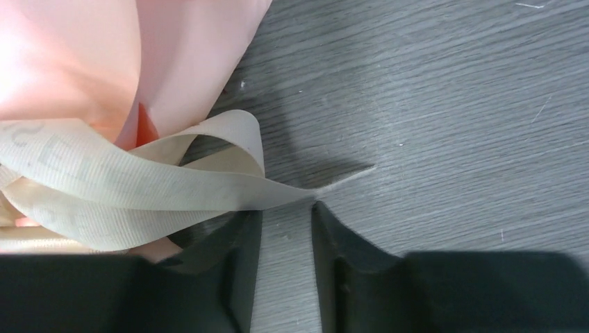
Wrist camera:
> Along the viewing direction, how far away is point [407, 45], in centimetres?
13.3
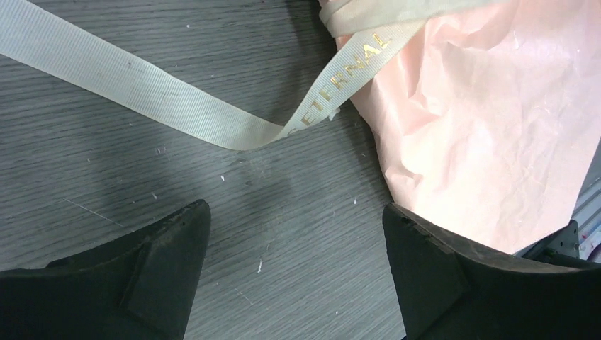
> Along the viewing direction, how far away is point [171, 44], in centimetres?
14.7
